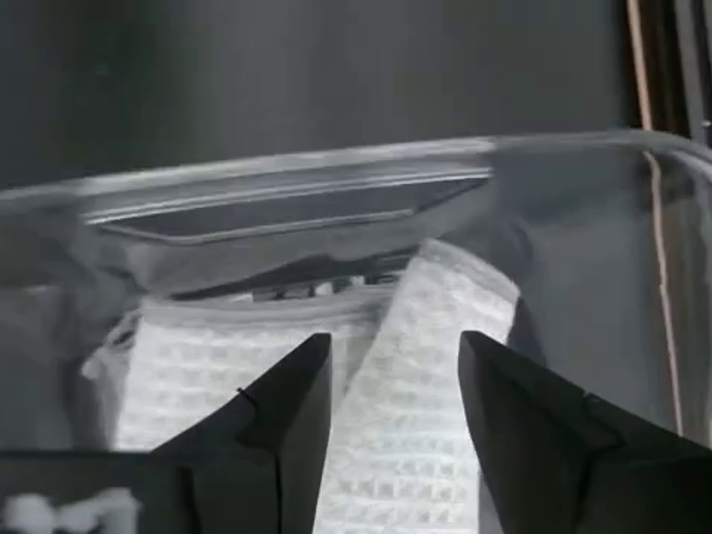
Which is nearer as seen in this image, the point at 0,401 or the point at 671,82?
the point at 0,401

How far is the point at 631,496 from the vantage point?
5.1 centimetres

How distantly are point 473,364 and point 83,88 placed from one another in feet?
0.563

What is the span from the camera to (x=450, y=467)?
5.39 inches

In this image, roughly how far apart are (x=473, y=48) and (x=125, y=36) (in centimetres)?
14.1

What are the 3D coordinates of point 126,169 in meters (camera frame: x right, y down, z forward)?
(-0.085, -0.036, 0.175)

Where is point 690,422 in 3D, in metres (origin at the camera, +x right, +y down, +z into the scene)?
(0.138, 0.064, 0.198)

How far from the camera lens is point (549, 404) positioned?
0.070 metres

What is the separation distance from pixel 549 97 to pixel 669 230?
0.254 ft

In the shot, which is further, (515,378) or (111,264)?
(111,264)

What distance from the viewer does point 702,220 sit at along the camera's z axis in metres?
0.205

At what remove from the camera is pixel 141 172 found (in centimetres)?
17.4

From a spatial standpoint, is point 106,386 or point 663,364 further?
point 663,364

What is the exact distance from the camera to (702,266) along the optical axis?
20.5 centimetres

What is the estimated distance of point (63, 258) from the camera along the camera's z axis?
167 mm

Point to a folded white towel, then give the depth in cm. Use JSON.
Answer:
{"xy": [423, 370], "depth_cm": 13.6}

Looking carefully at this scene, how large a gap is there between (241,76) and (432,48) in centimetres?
8.1

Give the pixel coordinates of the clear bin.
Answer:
(315, 160)

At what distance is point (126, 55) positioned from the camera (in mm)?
180
